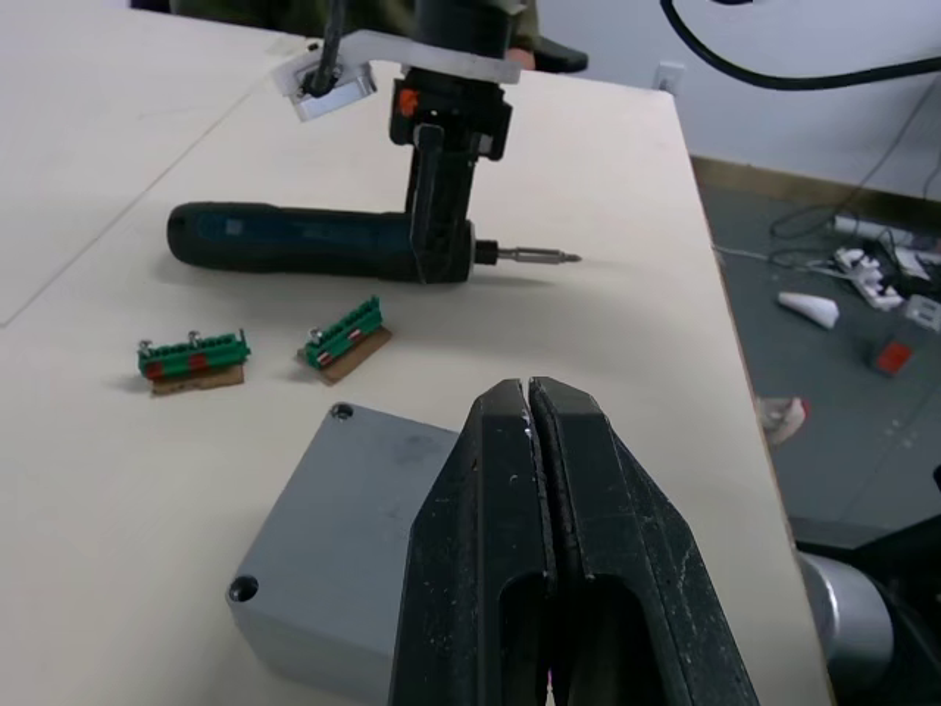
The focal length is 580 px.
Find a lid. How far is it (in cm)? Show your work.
Position in the image: (344, 500)
Edges: (298, 680), (369, 409)
Size in the image = sqrt((369 - 298)^2 + (680 - 409)^2) = 280 px
Physical size: about 9.0 cm
Depth = focal length * physical size / size in the image = 580 * 9.0 / 280 = 18.6 cm
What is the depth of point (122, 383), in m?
0.270
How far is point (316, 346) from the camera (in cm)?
28.1
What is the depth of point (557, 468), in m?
0.069
